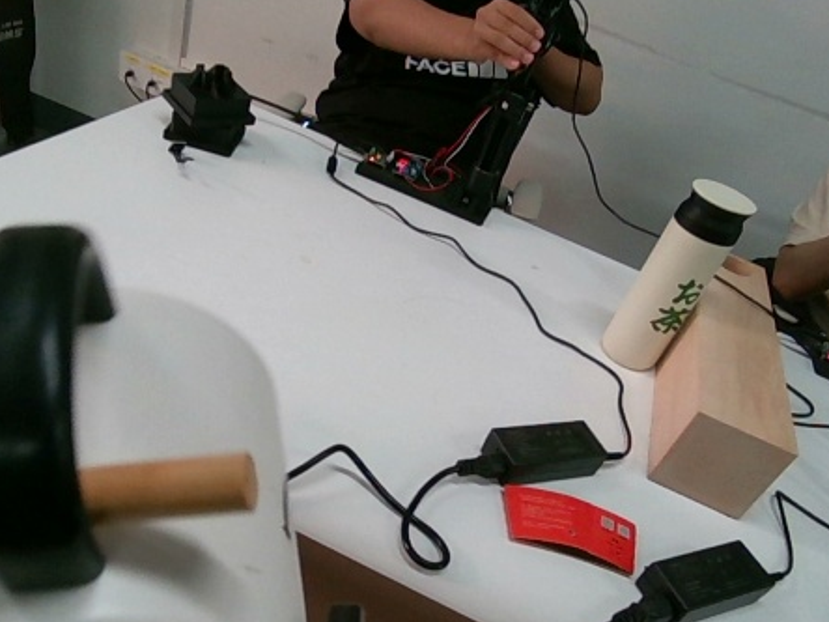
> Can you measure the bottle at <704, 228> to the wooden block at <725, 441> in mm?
225 millimetres
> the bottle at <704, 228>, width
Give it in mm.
64 millimetres
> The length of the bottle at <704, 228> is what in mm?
215 millimetres
